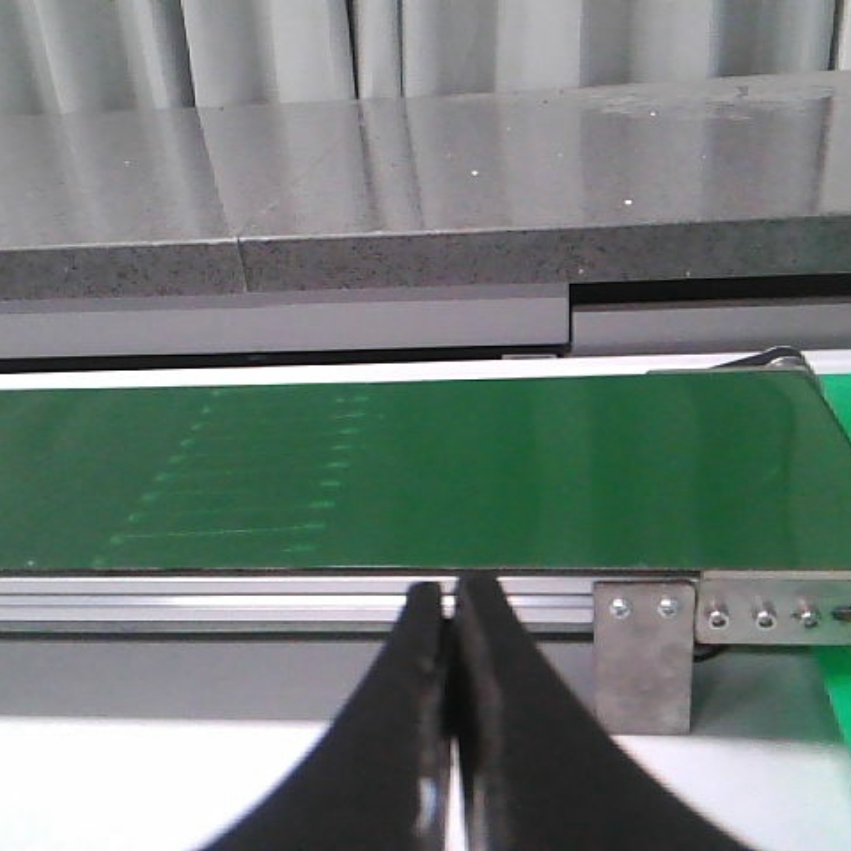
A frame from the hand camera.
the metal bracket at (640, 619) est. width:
3.3 cm
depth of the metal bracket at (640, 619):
29.8 cm
